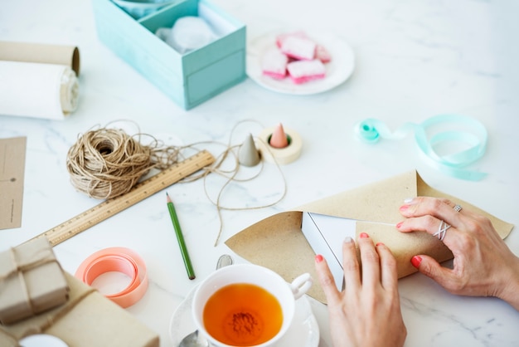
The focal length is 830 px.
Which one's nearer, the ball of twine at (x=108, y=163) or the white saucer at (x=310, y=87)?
It's the ball of twine.
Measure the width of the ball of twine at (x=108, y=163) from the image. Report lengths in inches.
That'd be about 3.9 in.
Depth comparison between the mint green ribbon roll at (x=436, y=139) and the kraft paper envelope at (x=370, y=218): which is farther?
That's the mint green ribbon roll.
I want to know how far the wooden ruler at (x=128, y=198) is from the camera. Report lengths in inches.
It's 36.4 in away.
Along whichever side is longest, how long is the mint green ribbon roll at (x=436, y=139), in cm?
It's about 15.8 cm long.
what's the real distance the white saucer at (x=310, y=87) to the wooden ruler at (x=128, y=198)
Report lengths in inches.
About 11.3 in.
